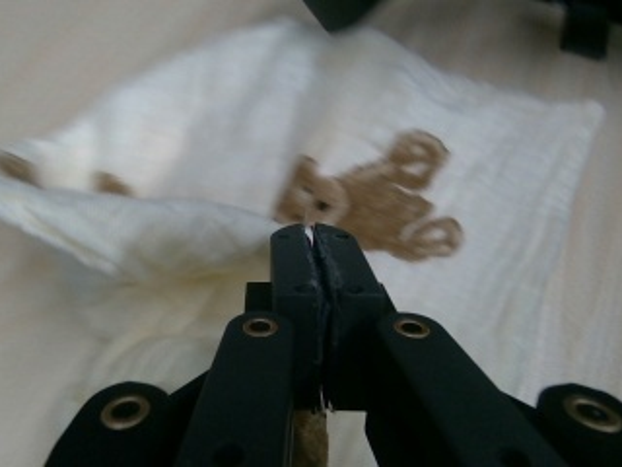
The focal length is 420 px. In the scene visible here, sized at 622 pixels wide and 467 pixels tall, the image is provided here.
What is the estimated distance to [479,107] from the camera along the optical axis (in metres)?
0.208

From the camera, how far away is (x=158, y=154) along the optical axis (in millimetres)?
172

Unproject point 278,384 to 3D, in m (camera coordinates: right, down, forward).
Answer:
(-0.004, 0.021, 0.058)

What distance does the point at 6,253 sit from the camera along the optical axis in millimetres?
148

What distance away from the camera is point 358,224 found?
6.68 inches

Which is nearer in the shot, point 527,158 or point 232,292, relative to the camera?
point 232,292

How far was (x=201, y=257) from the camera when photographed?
4.34 inches

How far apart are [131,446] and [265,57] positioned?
194 millimetres

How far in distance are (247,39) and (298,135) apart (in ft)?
0.208

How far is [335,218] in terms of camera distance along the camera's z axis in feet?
0.558

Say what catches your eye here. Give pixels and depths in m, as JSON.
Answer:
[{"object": "cloth", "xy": [152, 228], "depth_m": 0.098}, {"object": "bear", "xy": [376, 195], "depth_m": 0.178}]

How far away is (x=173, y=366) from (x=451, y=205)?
125mm

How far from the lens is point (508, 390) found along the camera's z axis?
5.77 inches

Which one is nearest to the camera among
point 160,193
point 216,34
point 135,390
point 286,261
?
point 135,390

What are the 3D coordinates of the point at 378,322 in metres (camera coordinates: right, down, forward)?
(0.012, 0.016, 0.075)

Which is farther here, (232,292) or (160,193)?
(160,193)

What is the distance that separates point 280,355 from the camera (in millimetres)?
64
